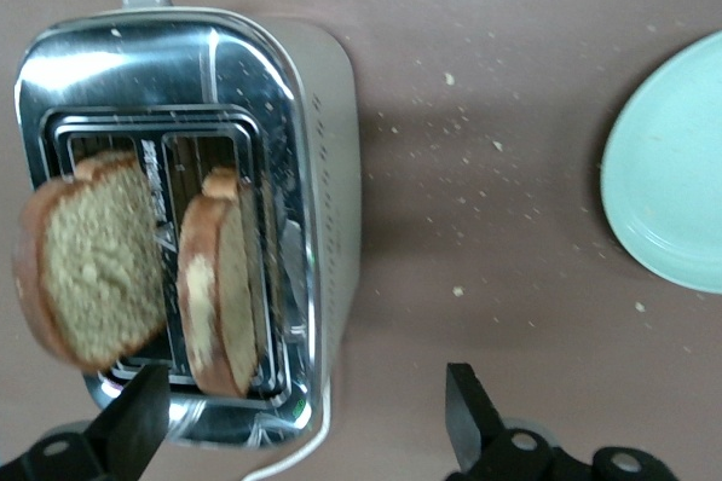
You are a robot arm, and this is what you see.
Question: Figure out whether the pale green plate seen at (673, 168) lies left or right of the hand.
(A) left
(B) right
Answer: B

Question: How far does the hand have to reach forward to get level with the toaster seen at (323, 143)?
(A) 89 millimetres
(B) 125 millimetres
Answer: A

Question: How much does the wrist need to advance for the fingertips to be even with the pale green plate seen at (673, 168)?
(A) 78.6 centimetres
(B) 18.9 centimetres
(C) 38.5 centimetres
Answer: B

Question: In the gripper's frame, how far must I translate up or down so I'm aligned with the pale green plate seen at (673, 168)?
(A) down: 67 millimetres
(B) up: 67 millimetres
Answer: B

